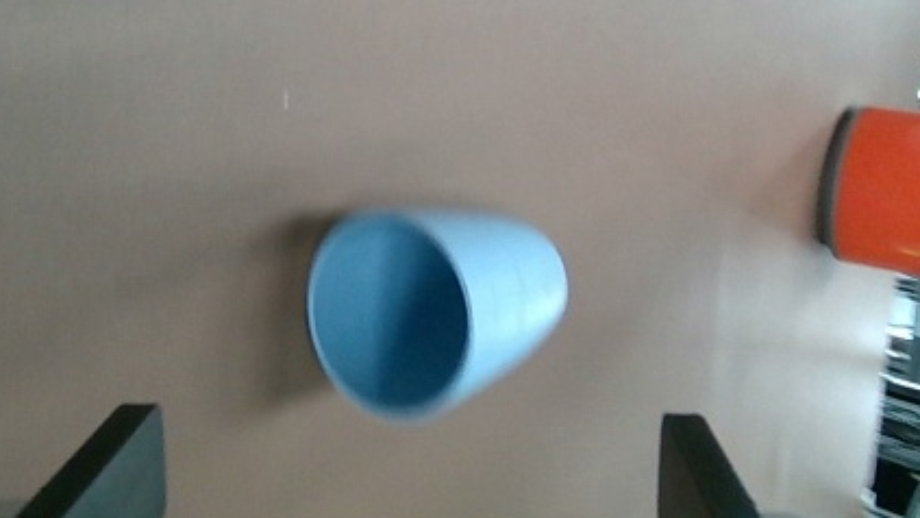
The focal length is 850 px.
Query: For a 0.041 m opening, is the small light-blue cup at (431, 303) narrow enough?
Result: No
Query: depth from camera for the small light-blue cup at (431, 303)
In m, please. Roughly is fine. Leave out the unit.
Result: 0.37
